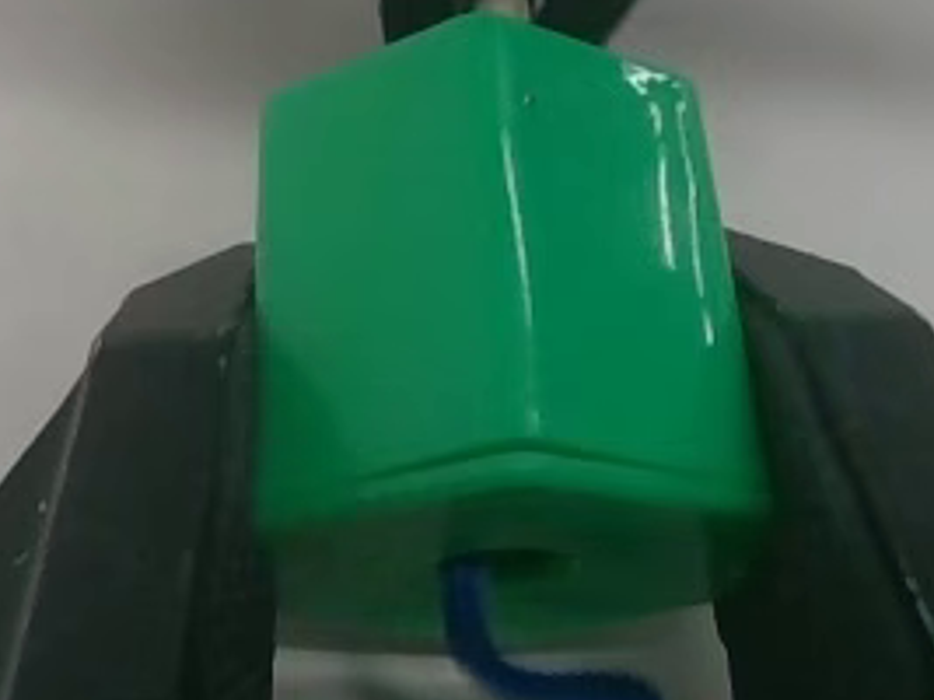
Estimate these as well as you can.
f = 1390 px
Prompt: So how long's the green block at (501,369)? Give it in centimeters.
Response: It's about 3.8 centimeters long.

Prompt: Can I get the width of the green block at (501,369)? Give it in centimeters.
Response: 2.7 centimeters

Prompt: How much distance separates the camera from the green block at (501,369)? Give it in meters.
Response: Estimated at 0.070 meters.

